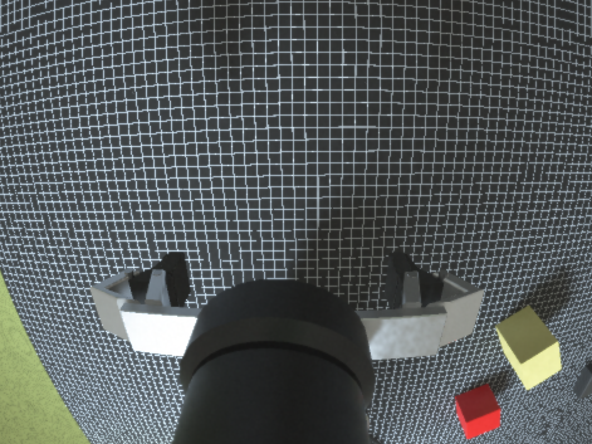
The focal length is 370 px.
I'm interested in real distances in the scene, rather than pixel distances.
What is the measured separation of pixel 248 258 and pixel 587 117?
1.027 feet

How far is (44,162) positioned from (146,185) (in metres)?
0.097

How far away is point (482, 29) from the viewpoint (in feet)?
0.716

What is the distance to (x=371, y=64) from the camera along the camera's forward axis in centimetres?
23.2

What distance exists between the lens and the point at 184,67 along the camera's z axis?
232 millimetres

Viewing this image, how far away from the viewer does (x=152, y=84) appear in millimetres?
236

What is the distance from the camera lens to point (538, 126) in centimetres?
24.7

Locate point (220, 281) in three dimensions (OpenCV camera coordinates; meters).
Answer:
(-0.062, 0.049, 0.301)

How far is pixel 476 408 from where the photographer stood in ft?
1.131

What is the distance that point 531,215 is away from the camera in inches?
10.99

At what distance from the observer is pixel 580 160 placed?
0.846 feet

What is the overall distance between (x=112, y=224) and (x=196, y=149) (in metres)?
0.099

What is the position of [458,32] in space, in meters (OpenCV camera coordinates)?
(0.114, -0.131, 0.220)
